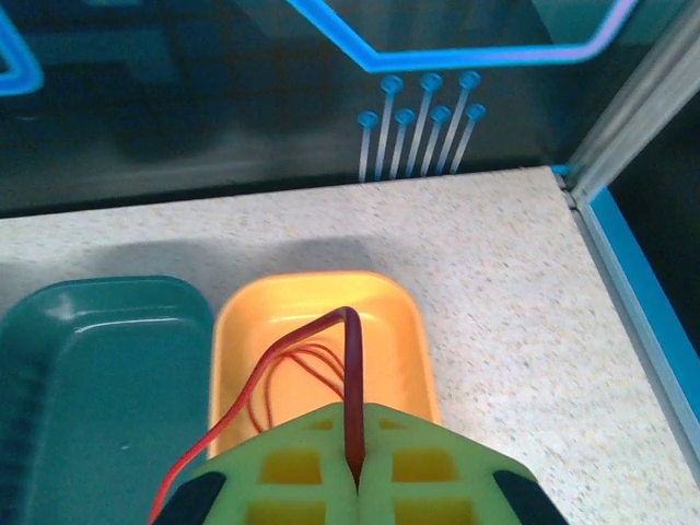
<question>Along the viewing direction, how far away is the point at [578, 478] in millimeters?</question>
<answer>358</answer>
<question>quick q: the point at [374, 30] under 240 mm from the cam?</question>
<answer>No.</answer>
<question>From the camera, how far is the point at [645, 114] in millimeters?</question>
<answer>423</answer>
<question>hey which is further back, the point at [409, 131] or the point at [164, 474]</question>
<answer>point at [409, 131]</answer>
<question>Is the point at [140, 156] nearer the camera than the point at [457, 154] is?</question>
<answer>Yes.</answer>
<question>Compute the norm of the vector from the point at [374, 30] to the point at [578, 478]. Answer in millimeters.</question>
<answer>405</answer>
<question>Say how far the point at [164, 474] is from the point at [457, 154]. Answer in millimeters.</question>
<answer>422</answer>
